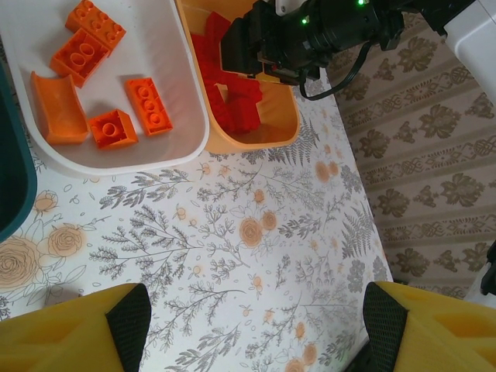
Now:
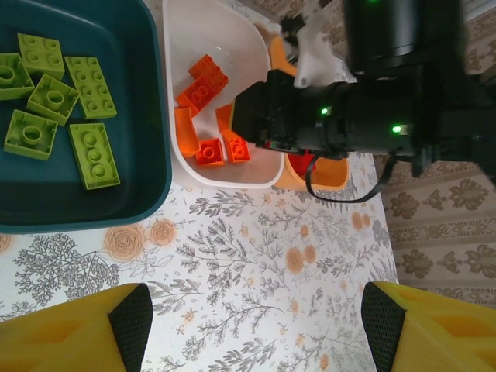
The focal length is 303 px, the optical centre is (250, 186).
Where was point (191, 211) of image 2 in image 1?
[102, 205]
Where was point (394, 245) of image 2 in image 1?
[368, 187]
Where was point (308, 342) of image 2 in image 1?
[278, 316]
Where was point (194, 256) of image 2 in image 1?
[116, 258]
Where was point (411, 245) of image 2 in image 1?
[386, 184]
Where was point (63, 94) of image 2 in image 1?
out of view
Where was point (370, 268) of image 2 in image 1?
[343, 219]
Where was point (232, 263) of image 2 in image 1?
[169, 254]
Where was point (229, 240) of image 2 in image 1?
[161, 229]
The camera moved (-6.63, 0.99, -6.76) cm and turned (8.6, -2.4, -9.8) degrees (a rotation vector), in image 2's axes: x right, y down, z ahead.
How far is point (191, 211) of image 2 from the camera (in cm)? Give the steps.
Match in image 1: (102, 205)
Lens distortion: small
Without the rotation = (102, 205) rotated by (-8.6, 2.4, 9.8) degrees = (110, 226)
Parallax in x = 110 − 191 = -81 px
Pixels from centre = 110 − 250 = -140 px
Depth = (focal length × move right − pixels from centre × move ahead) ÷ parallax = (303 × (-6.63) − (-140) × (-6.76)) ÷ (-81) = (-2008.89 − 946.4) ÷ (-81) = -2955.29 ÷ (-81) = 36.5 cm
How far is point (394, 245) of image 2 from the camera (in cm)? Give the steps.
Match in image 1: (368, 187)
Lens distortion: small
Without the rotation = (368, 187) rotated by (-8.6, 2.4, 9.8) degrees = (379, 255)
Parallax in x = 379 − 394 = -15 px
Pixels from centre = 379 − 250 = 129 px
Depth = (focal length × move right − pixels from centre × move ahead) ÷ parallax = (303 × (-6.63) − 129 × (-6.76)) ÷ (-15) = (-2008.89 − (-872.04)) ÷ (-15) = -1136.85 ÷ (-15) = 75.8 cm
